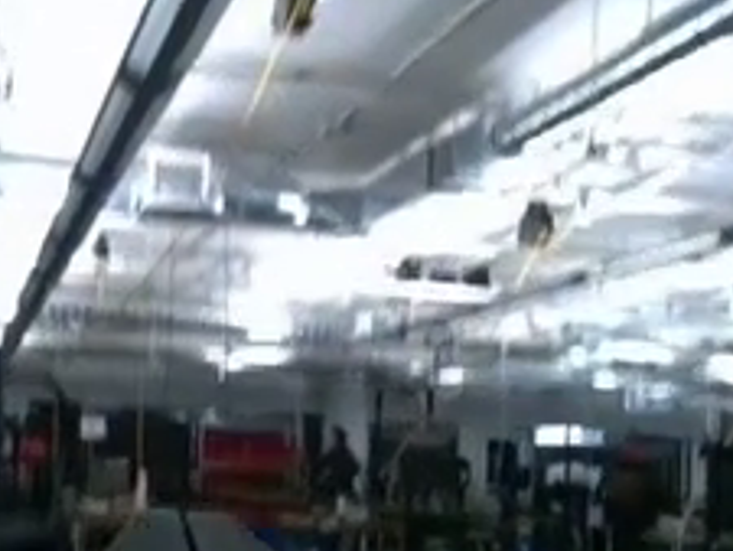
- From the camera, how far is the surface at (314, 435) in feet?
- 19.3 ft
- which one closer to camera, the surface at (255, 73) or the surface at (428, 255)?
- the surface at (255, 73)
- Which object has the greater depth, the surface at (66, 122) or the surface at (346, 448)?
- the surface at (346, 448)
- depth of the surface at (258, 138)
Report lengths in feet.
- 17.6 ft
- Taking depth into account, what's the distance between the surface at (314, 435) and the surface at (258, 138) in feet?
- 5.4 ft
